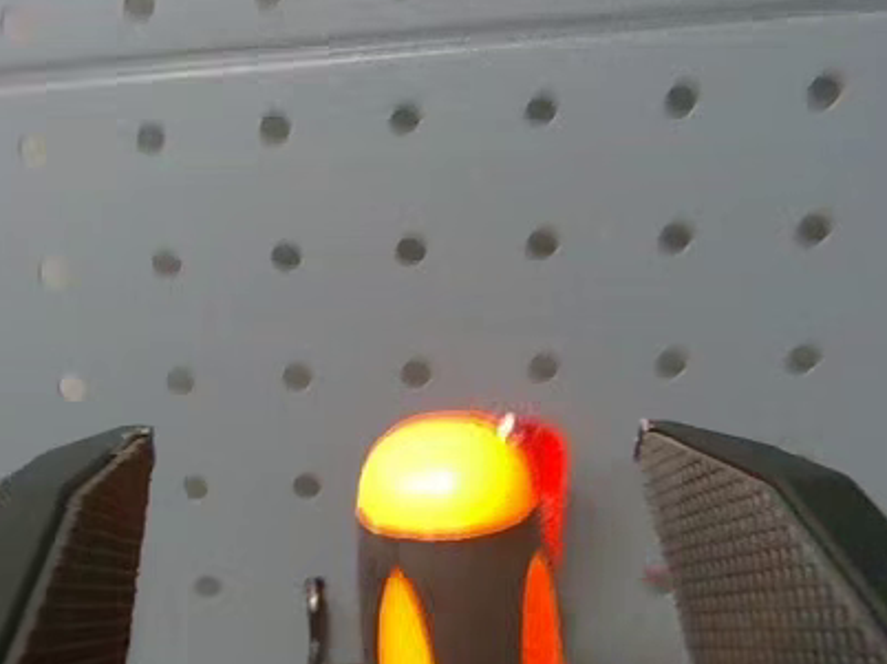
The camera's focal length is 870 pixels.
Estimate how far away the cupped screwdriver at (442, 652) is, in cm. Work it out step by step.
Actual size ~ 2.7 cm
Edge pixels: (362, 652), (561, 652)
Size in pixels = 561 - 362 = 199 px
Depth = focal length * actual size / size in pixels = 870 * 2.7 / 199 = 11.8 cm
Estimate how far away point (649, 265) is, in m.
0.166
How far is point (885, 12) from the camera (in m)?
0.148
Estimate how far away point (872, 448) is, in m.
0.172
